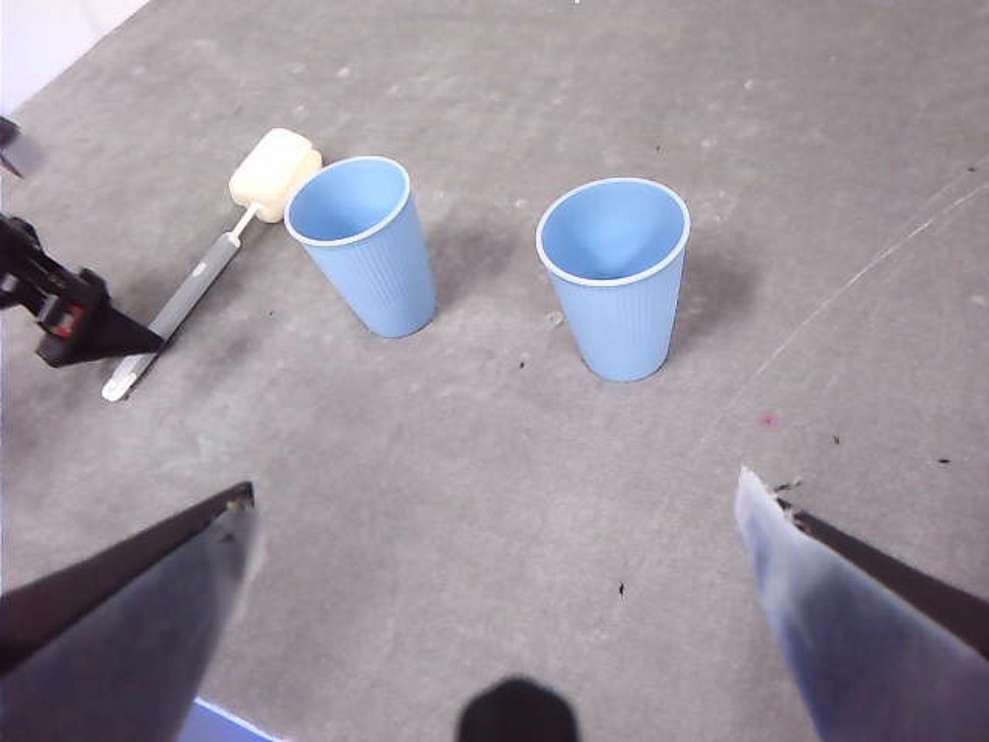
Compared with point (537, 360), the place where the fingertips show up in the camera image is lower.
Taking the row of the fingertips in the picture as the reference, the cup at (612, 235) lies above it.
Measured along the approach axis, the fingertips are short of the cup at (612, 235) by 30.5 centimetres.
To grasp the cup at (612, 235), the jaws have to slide right.
